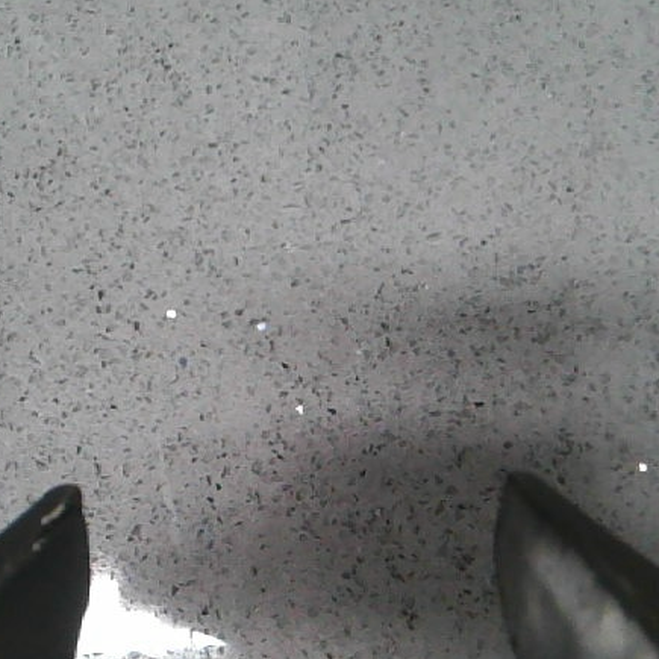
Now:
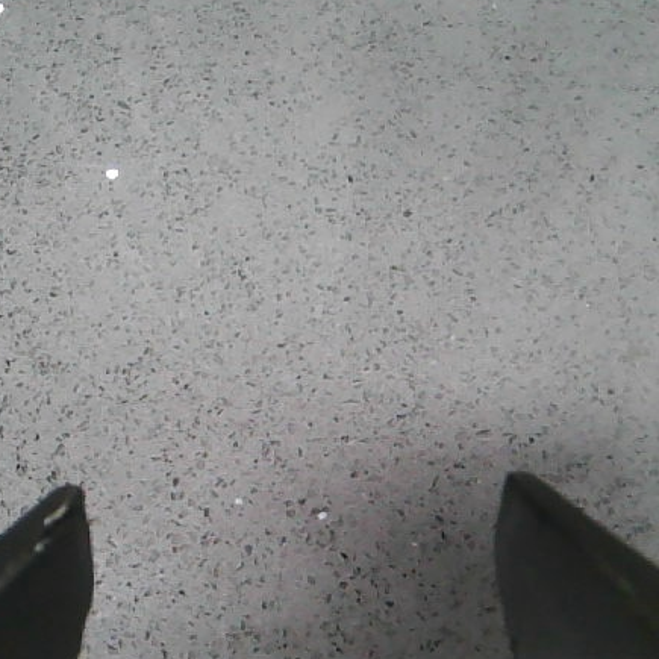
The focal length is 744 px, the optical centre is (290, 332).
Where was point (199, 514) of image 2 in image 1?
[127, 326]
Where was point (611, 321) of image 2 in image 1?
[574, 111]
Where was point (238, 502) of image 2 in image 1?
[170, 313]
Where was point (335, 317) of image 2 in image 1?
[272, 111]
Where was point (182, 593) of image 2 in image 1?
[113, 406]
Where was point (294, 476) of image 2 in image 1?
[230, 285]
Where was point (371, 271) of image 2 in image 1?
[313, 58]
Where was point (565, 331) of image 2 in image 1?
[525, 122]
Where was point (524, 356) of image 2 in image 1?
[479, 151]
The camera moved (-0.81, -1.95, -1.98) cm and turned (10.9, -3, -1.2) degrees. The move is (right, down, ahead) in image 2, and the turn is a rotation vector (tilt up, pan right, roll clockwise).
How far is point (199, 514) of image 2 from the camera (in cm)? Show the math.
In image 1: (127, 326)
Lens distortion: small
Corrected for the turn = (127, 326) rotated by (-10.9, 3, 1.2) degrees = (164, 465)
Disparity in y = 465 - 514 = -49 px
Pixels from centre = 465 - 332 = 133 px
Depth = (focal length * move down - pixels from centre * move ahead) / disparity = (744 * (-1.95) - 133 * (-1.98)) / (-49) = (-1450.8 - (-263.34)) / (-49) = -1187.46 / (-49) = 24.2 cm
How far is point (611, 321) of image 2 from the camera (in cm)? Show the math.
In image 1: (574, 111)
Lens distortion: small
Corrected for the turn = (574, 111) rotated by (-10.9, 3, 1.2) degrees = (611, 262)
Disparity in y = 262 - 321 = -59 px
Pixels from centre = 262 - 332 = -70 px
Depth = (focal length * move down - pixels from centre * move ahead) / disparity = (744 * (-1.95) - (-70) * (-1.98)) / (-59) = (-1450.8 - 138.6) / (-59) = -1589.4 / (-59) = 26.9 cm
